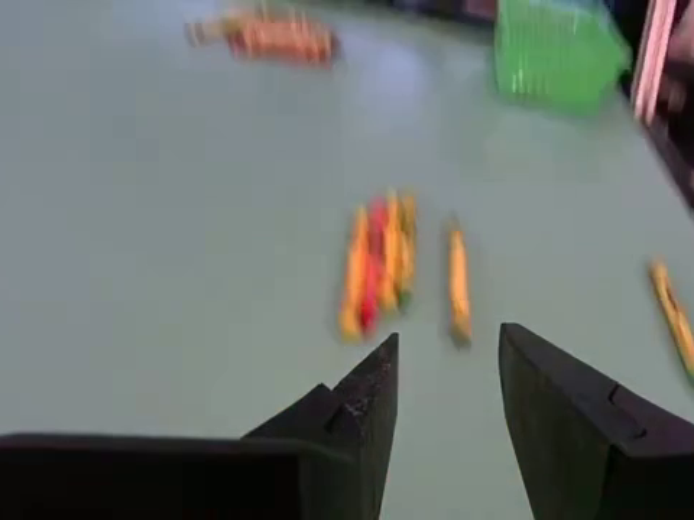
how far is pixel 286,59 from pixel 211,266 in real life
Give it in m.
0.26 m
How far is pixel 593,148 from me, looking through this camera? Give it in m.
0.38 m
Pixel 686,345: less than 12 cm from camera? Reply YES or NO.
NO
